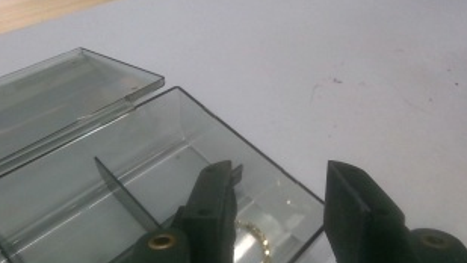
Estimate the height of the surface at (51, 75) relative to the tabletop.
Approximately 0.0 centimetres.

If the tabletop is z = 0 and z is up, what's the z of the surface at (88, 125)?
Approximately 4.3 centimetres.

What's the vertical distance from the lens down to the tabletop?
Approximately 17.7 centimetres.

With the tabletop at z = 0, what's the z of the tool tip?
Approximately 8.4 centimetres.

